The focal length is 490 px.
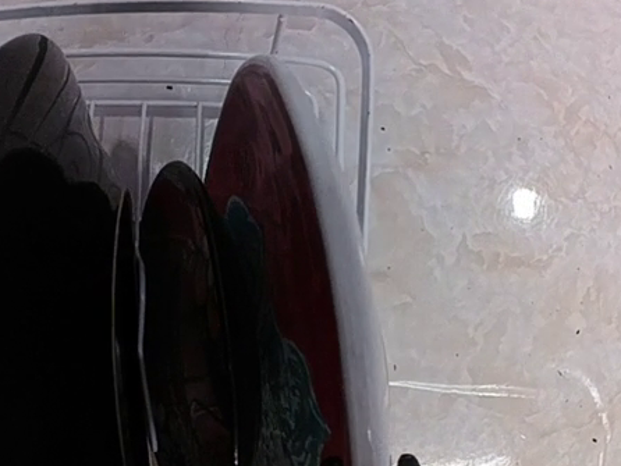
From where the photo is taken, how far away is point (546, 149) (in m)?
0.302

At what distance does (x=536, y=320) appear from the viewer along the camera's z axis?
304 millimetres

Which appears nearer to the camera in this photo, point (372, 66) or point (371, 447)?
point (371, 447)

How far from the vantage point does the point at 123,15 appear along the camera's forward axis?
0.261 meters

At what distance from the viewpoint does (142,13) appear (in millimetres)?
263

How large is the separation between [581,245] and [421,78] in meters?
0.162

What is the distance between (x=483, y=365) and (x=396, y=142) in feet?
0.505

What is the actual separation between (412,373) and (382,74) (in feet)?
0.605

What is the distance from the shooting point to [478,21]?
0.293 metres

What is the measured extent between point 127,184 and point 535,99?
0.868 feet

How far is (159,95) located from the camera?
266 mm

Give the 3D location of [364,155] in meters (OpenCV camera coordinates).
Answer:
(0.031, -0.046, 0.284)

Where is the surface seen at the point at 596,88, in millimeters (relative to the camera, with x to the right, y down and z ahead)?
(208, -108, 308)

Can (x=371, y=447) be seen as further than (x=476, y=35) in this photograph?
No

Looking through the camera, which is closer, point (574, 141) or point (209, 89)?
point (209, 89)

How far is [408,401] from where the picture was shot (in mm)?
292

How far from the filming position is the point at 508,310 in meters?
0.301

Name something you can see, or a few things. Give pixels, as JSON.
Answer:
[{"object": "dark red floral plate", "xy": [280, 244]}]
